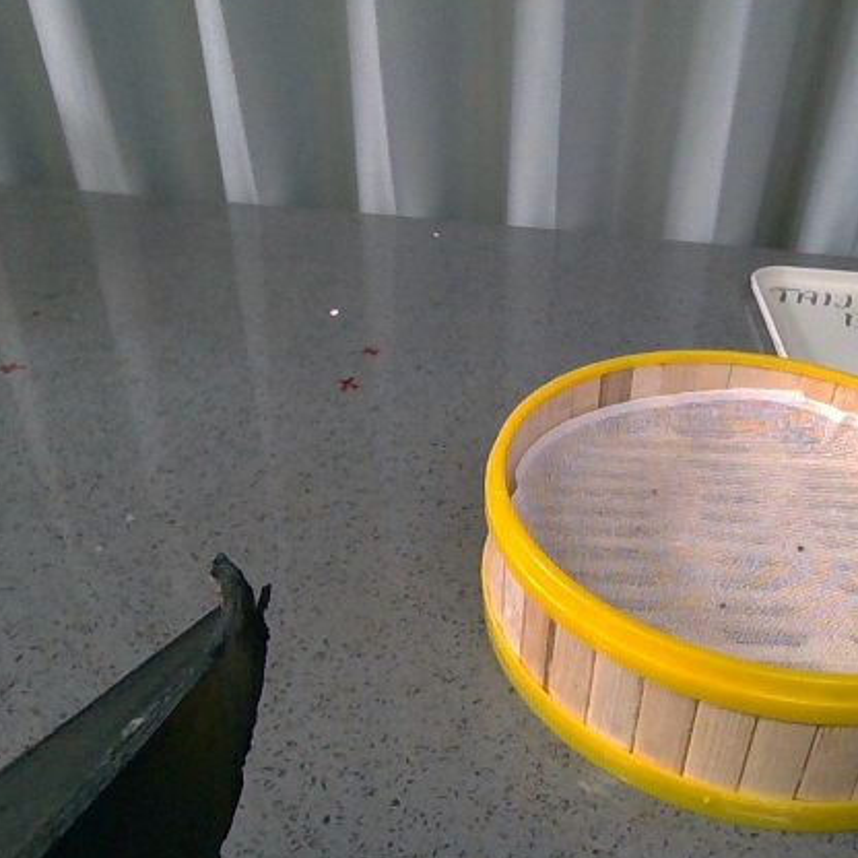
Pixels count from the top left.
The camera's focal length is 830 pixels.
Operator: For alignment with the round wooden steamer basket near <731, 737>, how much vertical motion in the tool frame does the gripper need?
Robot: Down by 13.0 cm.
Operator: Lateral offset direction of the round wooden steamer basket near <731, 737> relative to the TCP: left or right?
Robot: Right.
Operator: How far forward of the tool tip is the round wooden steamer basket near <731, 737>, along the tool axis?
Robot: 9.4 cm.
